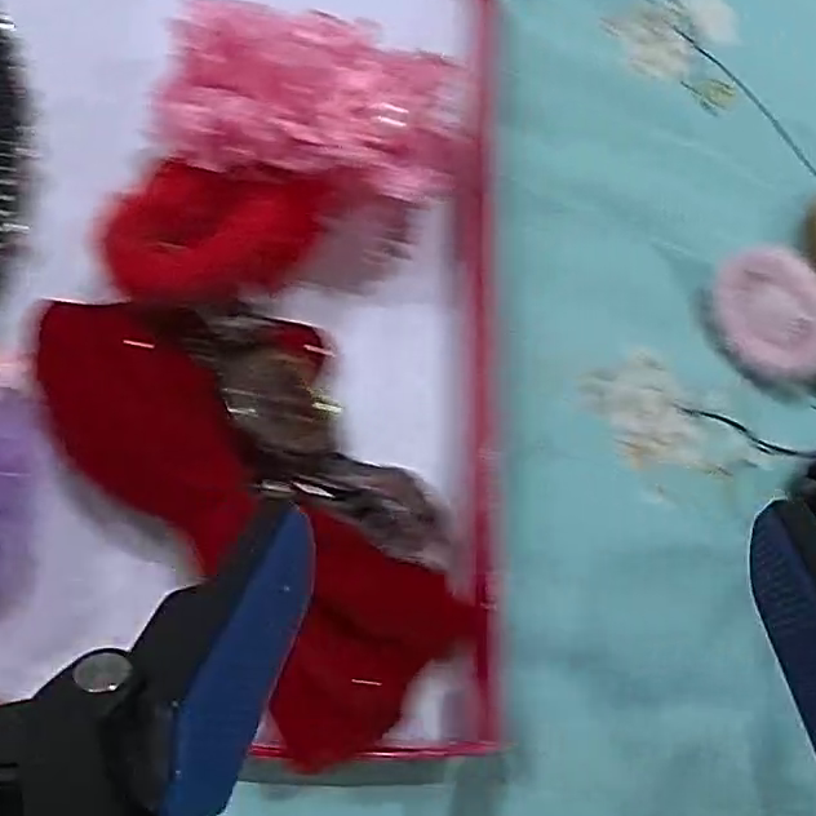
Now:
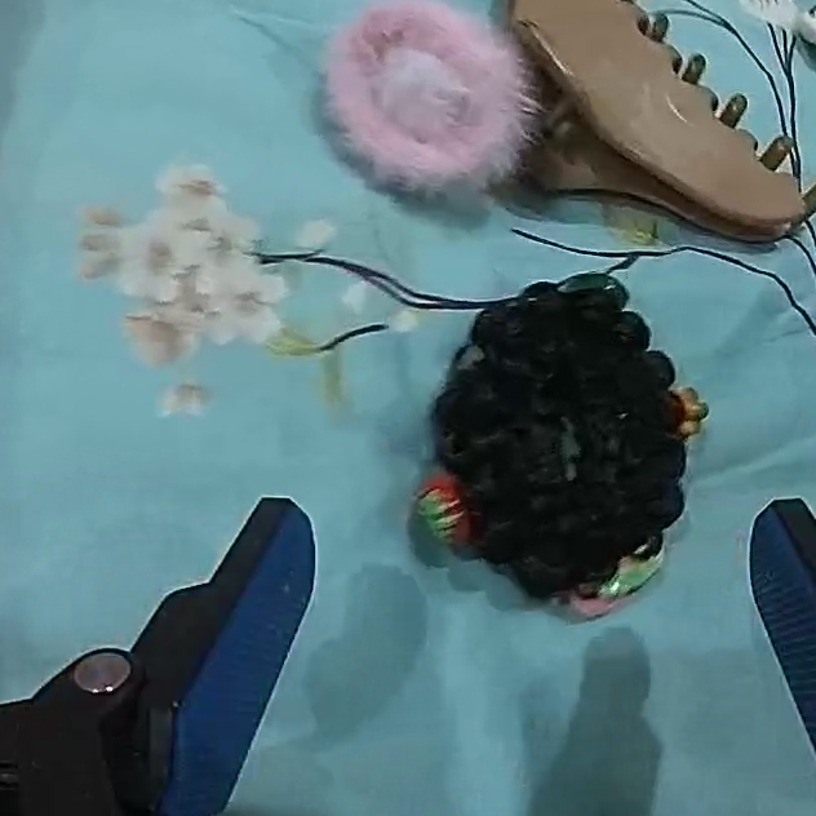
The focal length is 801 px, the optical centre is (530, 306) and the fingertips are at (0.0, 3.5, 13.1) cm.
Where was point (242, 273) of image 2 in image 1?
[675, 419]
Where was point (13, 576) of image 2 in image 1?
[552, 604]
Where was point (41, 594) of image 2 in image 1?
[570, 617]
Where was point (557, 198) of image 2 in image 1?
out of view
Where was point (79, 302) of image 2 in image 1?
[583, 427]
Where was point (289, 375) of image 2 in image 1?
[707, 487]
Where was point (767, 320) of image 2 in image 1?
out of view
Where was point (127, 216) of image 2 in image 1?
[609, 374]
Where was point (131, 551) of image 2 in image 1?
[630, 591]
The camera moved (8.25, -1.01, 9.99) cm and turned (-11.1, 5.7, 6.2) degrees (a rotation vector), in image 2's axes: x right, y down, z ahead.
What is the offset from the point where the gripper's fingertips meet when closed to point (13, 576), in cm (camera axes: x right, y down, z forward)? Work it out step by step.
In image 1: (552, 604)
Lens distortion: too large to triangulate
Depth by eye ≈ 11.6 cm
Right of the camera ≈ -9.3 cm
Down from the camera ≈ 4.8 cm
Offset = (right, down, depth) − fingertips = (-9.3, 4.8, 11.6) − (0.0, 3.5, 13.1) = (-9.3, 1.3, -1.5) cm
Between the fingers? no
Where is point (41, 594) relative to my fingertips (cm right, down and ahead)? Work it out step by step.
In image 1: (570, 617)
Lens distortion: too large to triangulate
Depth by eye ≈ 11.7 cm
Right of the camera ≈ -8.7 cm
Down from the camera ≈ 5.1 cm
Offset = (right, down, depth) − fingertips = (-8.7, 5.1, 11.7) − (0.0, 3.5, 13.1) = (-8.7, 1.6, -1.4) cm
Between the fingers? no
